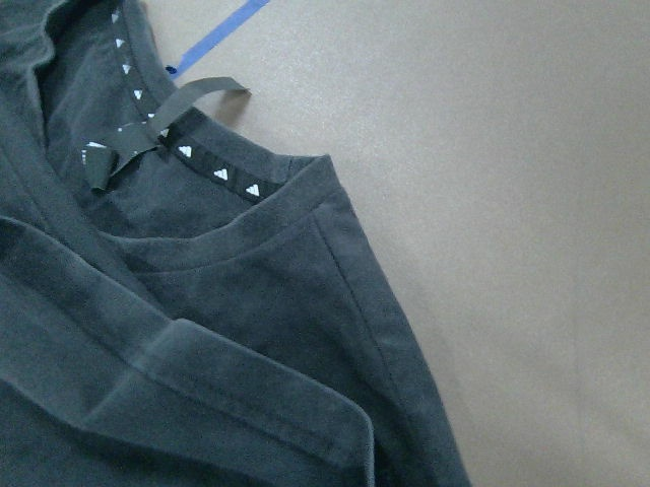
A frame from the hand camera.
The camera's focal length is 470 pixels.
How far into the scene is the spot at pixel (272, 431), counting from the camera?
approx. 16.7 cm
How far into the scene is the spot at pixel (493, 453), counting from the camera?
approx. 15.2 cm
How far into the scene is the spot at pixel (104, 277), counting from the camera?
approx. 19.3 cm
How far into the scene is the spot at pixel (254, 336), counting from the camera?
approx. 18.2 cm
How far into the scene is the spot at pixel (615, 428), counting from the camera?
approx. 14.6 cm
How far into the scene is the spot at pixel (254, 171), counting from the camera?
approx. 20.4 cm
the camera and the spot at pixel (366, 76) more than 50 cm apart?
no
